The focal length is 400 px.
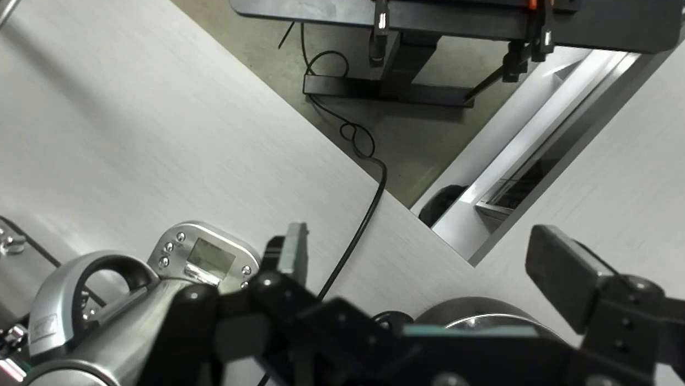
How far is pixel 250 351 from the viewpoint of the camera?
114mm

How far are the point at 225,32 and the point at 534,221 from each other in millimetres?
1374

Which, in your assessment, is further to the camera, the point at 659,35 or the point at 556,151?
the point at 556,151

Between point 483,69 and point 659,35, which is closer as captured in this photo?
point 659,35

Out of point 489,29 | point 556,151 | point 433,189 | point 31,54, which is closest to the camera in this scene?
point 489,29

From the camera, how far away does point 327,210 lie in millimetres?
620

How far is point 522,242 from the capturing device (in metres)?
0.618

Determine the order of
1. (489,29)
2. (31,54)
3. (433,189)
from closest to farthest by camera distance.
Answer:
1. (489,29)
2. (31,54)
3. (433,189)

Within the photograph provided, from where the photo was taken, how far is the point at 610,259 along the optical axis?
0.612m

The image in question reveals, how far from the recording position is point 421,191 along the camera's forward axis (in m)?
1.595

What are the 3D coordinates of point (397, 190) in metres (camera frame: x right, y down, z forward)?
(0.216, -0.009, 1.595)

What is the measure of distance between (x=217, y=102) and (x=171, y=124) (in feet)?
0.257

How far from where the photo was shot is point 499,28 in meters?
0.551

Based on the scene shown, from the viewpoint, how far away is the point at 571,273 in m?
0.133

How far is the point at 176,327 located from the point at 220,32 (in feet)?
5.460

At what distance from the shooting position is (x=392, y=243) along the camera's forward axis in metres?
0.621

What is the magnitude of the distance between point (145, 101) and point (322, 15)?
0.302m

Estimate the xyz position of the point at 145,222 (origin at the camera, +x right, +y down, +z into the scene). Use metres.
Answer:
(-0.308, 0.047, 0.632)

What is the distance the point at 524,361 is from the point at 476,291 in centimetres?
57.1

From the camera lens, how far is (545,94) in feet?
4.411

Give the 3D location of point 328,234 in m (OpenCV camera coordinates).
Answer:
(-0.022, 0.064, 0.622)

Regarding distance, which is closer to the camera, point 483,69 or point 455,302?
point 455,302

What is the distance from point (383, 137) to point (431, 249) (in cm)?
101.5
